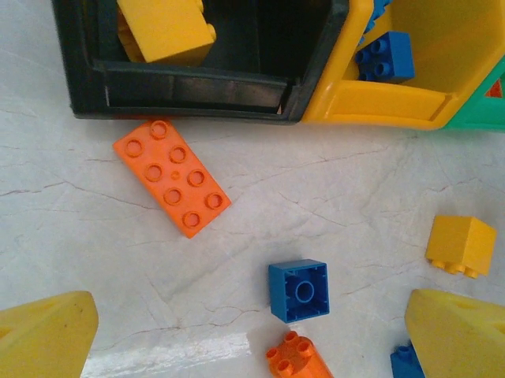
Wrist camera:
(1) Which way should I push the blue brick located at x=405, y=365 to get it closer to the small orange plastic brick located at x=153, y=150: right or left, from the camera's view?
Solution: left
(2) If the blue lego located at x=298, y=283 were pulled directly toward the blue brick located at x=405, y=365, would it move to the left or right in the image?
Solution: right
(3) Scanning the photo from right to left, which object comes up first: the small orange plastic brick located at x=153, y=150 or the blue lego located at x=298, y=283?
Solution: the blue lego
